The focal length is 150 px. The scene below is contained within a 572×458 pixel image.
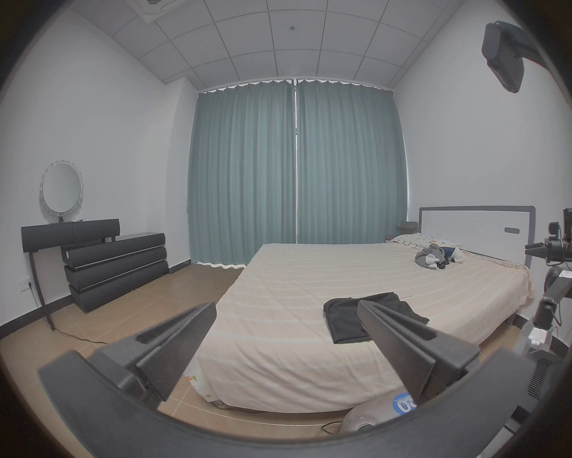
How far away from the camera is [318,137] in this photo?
193.4cm

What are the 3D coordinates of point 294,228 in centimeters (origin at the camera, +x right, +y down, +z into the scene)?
(12.4, -0.9, 207.9)

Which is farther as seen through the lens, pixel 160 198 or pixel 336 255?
pixel 160 198

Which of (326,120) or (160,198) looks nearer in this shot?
(160,198)

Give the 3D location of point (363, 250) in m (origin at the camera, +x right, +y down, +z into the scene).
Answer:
(0.754, 0.207, 1.392)

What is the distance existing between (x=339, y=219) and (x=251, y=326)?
1.880 meters

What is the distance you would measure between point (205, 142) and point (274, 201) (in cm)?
144.3

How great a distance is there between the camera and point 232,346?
0.337 meters

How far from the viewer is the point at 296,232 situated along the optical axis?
2.084m

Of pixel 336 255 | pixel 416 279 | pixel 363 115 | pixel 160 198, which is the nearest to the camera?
pixel 416 279

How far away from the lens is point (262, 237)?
6.974 ft

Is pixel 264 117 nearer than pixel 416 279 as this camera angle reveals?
No

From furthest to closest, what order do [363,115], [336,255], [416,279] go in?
[363,115], [336,255], [416,279]

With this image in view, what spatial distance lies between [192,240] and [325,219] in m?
2.013

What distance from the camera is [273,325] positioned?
41.4 cm

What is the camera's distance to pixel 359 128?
1.880 metres

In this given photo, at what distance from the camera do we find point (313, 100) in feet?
6.151

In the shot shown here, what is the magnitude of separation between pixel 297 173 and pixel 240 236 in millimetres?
1175

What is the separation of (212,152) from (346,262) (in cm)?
227.2

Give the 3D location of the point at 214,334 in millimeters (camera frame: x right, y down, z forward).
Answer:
(-197, 293, 358)

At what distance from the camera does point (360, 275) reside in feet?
2.542

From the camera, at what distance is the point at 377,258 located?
3.627 feet

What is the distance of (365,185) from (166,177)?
2672mm
